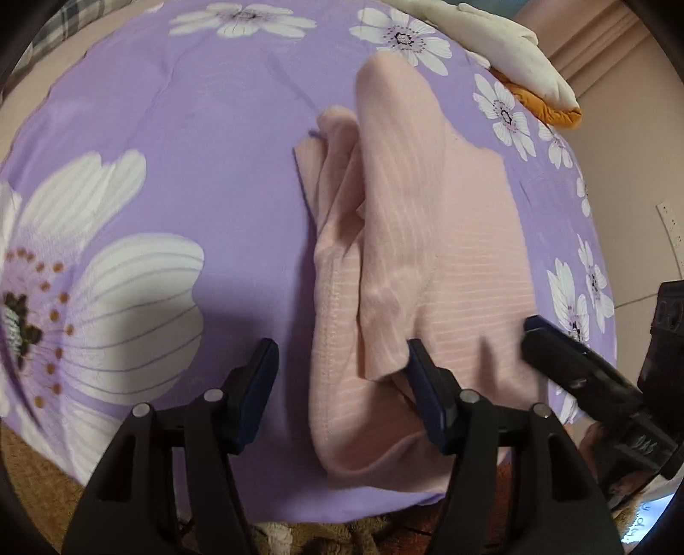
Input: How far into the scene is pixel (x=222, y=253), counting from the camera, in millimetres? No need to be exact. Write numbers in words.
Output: one hundred sixteen millimetres
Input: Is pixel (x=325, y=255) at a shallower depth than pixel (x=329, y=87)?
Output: yes
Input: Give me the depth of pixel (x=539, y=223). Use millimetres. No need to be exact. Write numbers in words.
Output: three hundred fifteen millimetres
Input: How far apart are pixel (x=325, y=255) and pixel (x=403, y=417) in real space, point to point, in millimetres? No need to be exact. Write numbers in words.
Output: eighty-three millimetres
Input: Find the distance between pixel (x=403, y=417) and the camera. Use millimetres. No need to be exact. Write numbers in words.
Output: one hundred nine millimetres
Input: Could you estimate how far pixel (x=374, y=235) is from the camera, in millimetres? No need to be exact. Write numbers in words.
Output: ninety-nine millimetres
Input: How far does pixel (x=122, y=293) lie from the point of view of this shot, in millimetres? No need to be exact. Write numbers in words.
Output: eighty-seven millimetres
